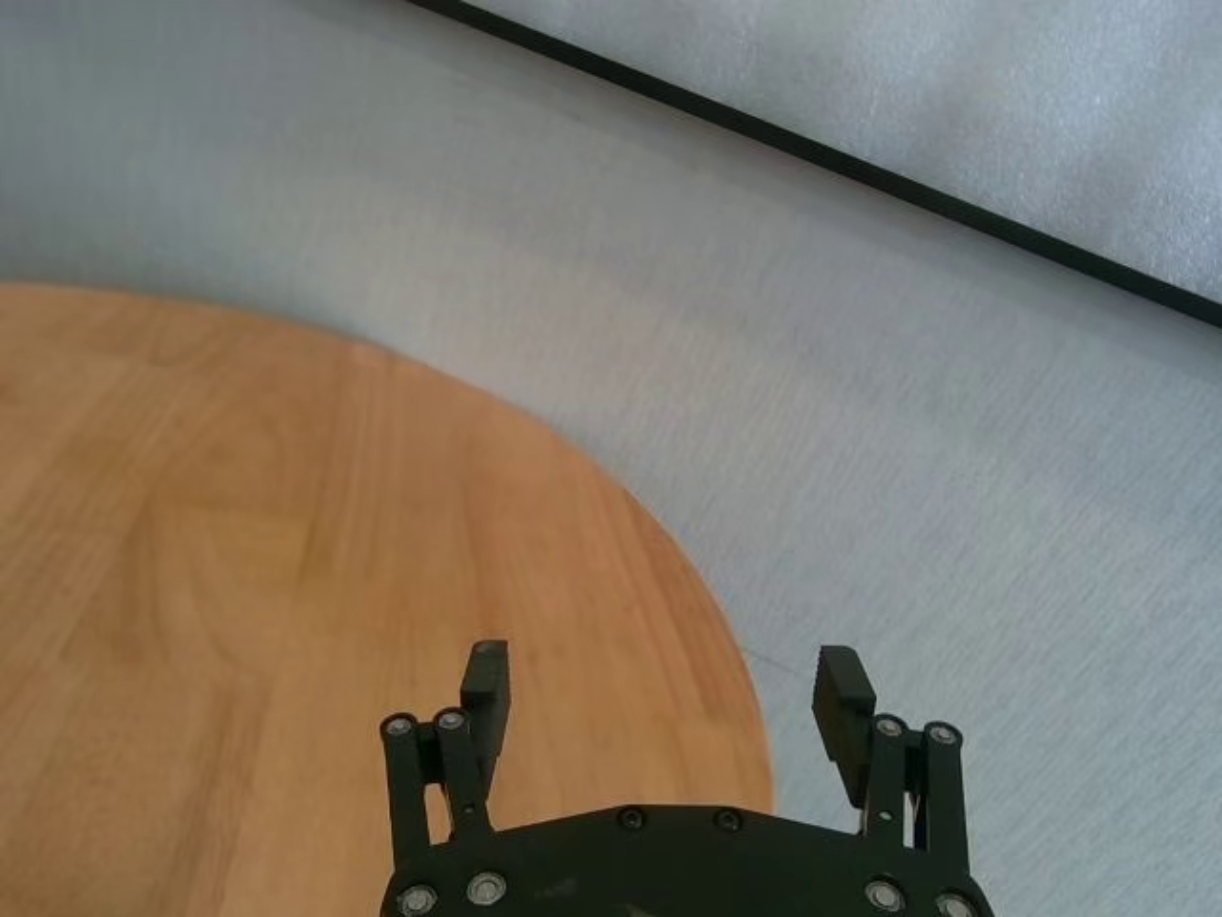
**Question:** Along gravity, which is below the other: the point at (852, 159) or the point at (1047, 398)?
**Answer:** The point at (1047, 398)

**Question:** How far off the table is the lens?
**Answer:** Approx. 25.3cm

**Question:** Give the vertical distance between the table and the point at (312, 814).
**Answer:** Approx. 0.0cm

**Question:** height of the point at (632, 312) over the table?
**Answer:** Approx. 10.3cm

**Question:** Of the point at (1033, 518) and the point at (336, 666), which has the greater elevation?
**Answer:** The point at (1033, 518)

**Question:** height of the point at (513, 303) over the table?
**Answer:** Approx. 7.5cm

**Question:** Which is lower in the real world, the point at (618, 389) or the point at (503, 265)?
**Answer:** The point at (618, 389)

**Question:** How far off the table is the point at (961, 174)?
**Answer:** Approx. 26.0cm

